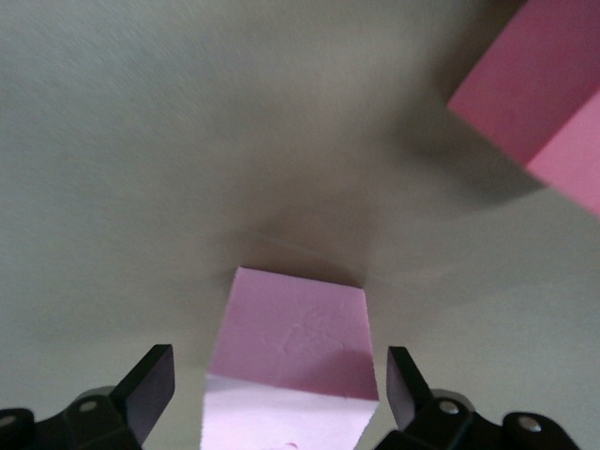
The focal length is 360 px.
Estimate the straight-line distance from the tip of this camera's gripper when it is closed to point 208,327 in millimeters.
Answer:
53

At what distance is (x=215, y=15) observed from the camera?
11.7cm

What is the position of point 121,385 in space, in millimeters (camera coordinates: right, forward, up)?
(-60, 118, -51)

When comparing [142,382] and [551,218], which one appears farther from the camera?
[551,218]

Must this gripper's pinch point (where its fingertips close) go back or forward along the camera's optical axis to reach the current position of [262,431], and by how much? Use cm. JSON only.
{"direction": "back", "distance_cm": 2.3}

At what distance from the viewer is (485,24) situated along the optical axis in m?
0.116

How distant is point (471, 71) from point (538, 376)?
0.184 meters

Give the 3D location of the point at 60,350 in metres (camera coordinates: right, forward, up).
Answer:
(-0.143, 0.212, -0.071)

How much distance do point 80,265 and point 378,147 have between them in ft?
0.497

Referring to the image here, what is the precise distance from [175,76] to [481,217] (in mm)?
133

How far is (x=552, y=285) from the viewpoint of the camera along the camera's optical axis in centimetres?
17.4

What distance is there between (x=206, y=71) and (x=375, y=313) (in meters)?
0.136

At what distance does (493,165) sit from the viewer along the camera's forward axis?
142mm

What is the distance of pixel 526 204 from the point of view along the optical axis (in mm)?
151

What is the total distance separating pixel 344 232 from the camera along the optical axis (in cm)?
16.1

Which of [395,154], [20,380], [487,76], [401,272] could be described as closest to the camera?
[487,76]

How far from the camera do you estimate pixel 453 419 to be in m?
0.099

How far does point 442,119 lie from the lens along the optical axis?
13.3 cm

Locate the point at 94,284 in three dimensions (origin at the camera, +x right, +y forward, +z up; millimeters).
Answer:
(-106, 183, -28)

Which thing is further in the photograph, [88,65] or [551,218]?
[551,218]

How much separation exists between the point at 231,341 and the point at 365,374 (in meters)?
0.052

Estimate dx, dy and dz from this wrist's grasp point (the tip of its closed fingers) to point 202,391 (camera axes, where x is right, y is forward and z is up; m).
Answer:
(-0.053, 0.064, -0.040)

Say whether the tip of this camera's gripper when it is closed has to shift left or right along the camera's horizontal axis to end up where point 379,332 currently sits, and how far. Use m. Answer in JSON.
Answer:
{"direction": "right", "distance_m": 0.051}

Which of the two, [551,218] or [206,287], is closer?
[551,218]

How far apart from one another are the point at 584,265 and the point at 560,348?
0.058 metres

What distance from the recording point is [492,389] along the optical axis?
219 millimetres

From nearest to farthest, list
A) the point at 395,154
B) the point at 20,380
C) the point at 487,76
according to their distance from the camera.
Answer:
the point at 487,76, the point at 395,154, the point at 20,380
